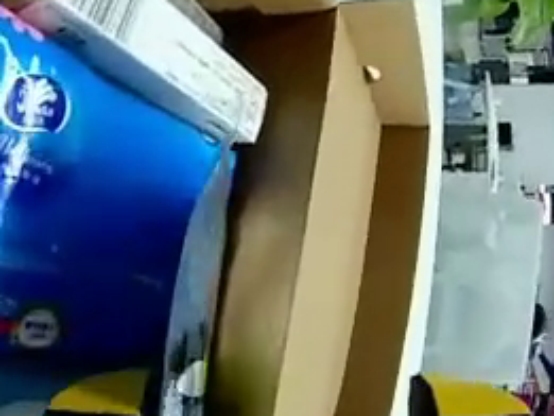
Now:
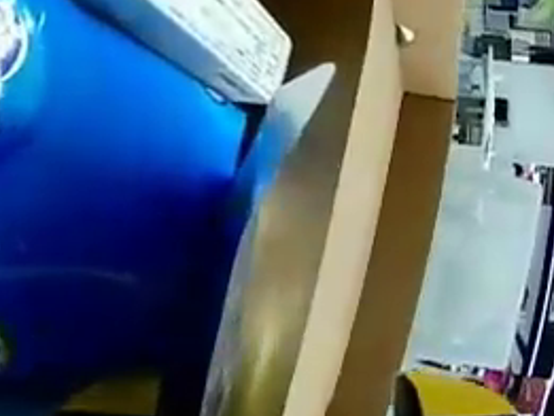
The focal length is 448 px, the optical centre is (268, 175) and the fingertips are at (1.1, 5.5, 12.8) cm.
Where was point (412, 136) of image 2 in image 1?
[391, 163]
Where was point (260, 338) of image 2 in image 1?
[252, 350]
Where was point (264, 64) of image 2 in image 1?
[245, 111]
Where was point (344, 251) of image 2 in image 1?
[327, 271]
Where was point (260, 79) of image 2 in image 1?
[243, 123]
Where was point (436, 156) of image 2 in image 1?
[415, 178]
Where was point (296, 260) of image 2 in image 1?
[279, 279]
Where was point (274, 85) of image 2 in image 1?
[255, 128]
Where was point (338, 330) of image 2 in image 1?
[336, 337]
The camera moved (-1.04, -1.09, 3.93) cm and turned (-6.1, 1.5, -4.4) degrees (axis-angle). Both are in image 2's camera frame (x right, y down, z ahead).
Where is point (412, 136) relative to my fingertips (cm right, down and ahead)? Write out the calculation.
In image 1: (391, 163)
Lens distortion: too large to triangulate
Depth by eye ≈ 30.2 cm
Right of the camera ≈ 10.2 cm
Down from the camera ≈ -2.7 cm
From the fingertips = (right, down, depth) - fingertips = (10.2, -2.7, 30.2) - (1.1, 5.5, 12.8) = (9.1, -8.2, 17.4) cm
Between the fingers? no
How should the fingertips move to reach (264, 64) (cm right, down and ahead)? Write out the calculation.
In image 1: (245, 111)
Lens distortion: small
Without the rotation = (245, 111) rotated by (6.1, -1.5, 4.4) degrees = (240, 59)
Disparity in x = 240 - 264 = -24 px
Pixels from centre = 240 - 268 = -28 px
Depth = (focal length × move right - pixels from centre × move ahead) / disparity = (448 × (-1.04) - (-28) × 3.93) / (-24) = (-465.92 - (-110.04)) / (-24) = -355.88 / (-24) = 14.8 cm
Right of the camera = (x - centre x) × depth / focal length = (264 - 268) × 14.8 / 448 = -0.1 cm
Down from the camera = (y - centre y) × depth / focal length = (64 - 175) × 14.8 / 448 = -3.7 cm
From the fingertips = (right, down, depth) - fingertips = (-0.1, -3.7, 14.8) - (1.1, 5.5, 12.8) = (-1.2, -9.2, 2.0) cm
Between the fingers? no
